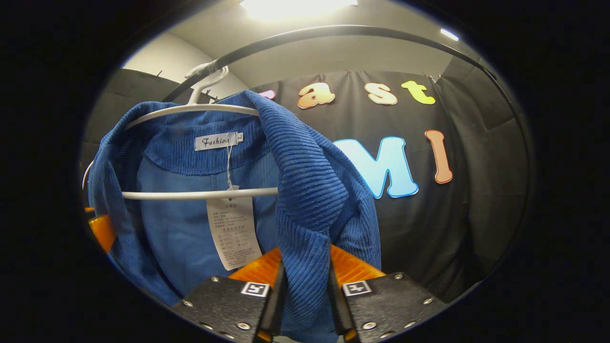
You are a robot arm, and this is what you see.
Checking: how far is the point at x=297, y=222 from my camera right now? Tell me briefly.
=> Depth: 10.0 centimeters.
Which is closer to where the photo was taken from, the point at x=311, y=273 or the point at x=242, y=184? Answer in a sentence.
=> I'd say the point at x=311, y=273.
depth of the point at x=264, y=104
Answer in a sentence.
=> Its depth is about 11.3 centimeters.
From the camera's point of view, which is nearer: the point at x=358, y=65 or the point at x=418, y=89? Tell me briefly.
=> Looks like the point at x=418, y=89.
